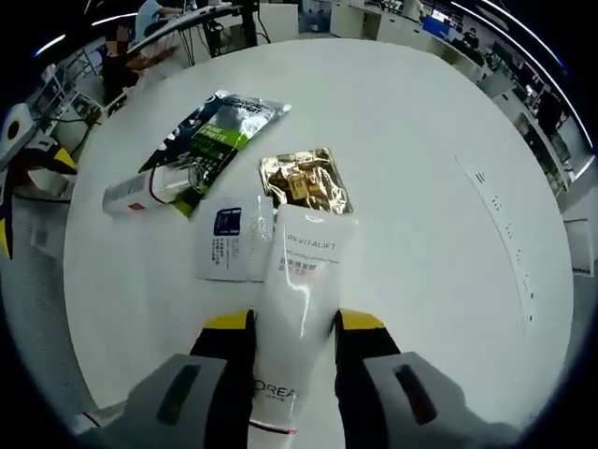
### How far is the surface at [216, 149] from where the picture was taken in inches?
6.9 in

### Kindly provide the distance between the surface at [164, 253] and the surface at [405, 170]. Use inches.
9.2 in

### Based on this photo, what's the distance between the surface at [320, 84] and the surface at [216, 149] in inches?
6.9 in

